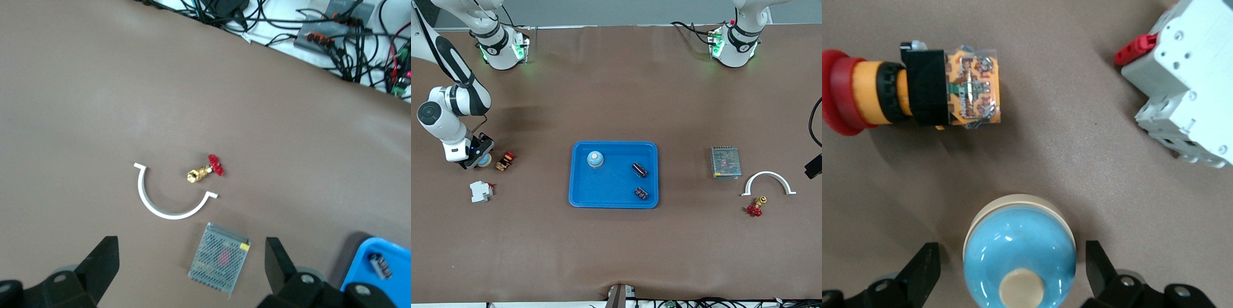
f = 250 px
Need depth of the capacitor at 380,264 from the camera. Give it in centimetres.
53.0 cm
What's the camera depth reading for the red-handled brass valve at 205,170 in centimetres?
54.4 cm
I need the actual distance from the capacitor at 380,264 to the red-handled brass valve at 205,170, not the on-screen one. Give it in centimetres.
42.6 cm
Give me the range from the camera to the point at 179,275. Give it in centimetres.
56.9 cm
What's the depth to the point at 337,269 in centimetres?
55.6 cm
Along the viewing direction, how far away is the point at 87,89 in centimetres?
58.3 cm
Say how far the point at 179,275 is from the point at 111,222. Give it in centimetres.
20.1 cm
